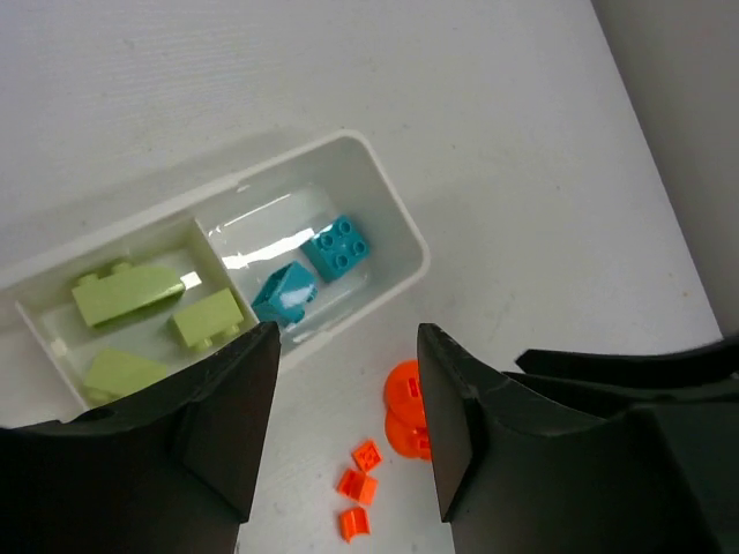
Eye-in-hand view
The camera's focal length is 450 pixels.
**If the camera swivels sideways, in which direction, left or right, does the green lego located at <214, 316> get centred before it is lost?
[A] left [B] right**
[A]

**Which would be the incorrect pick if the instruction was 'take the one on the left in this view', the green lego located at <214, 316> or the cyan lego located at <337, 248>?
[A] the green lego [B] the cyan lego**
[B]

**If the white tray located at <226, 233> were knocked straight sideways toward the closer of the photo's left and right edges, which edge would it head for, right or left?
[A] left [B] right**
[A]

**If the image were rotated by two quarter turns, would the white tray located at <226, 233> sit on the left or right?
[A] right [B] left**
[A]

